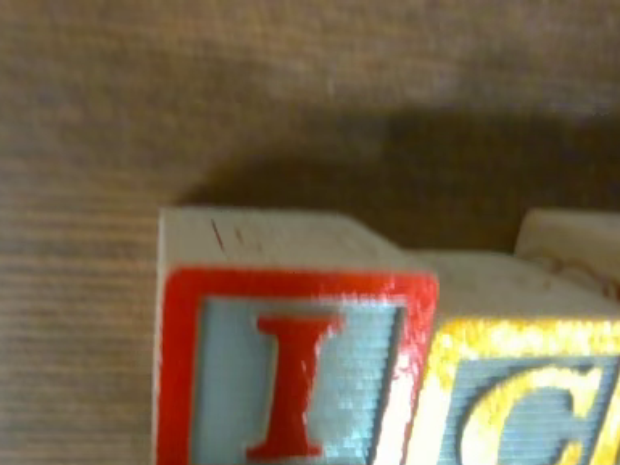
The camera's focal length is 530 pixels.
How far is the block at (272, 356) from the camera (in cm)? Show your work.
Real span ≈ 2.9 cm
Edge pixels: (157, 353), (420, 362)
Span in pixels = √((420 − 157)² + (362 − 353)²) = 263 px
Depth = focal length × real span ÷ span in pixels = 530 × 2.9 ÷ 263 = 5.8 cm
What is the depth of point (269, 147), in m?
0.079
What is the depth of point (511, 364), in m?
0.061
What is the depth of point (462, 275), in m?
0.074
